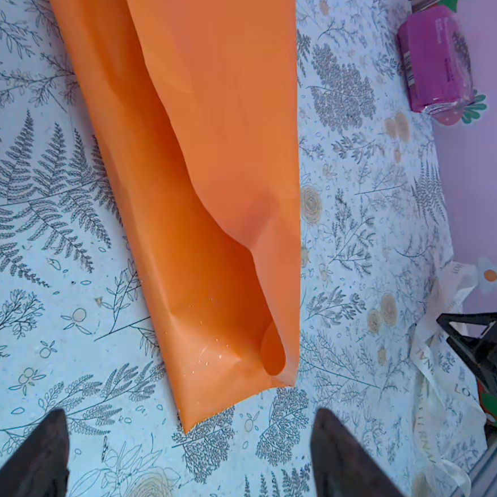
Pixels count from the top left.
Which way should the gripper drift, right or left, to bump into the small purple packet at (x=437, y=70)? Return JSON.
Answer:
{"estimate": "right"}
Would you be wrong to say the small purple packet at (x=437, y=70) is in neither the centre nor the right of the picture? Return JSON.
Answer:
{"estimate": "yes"}
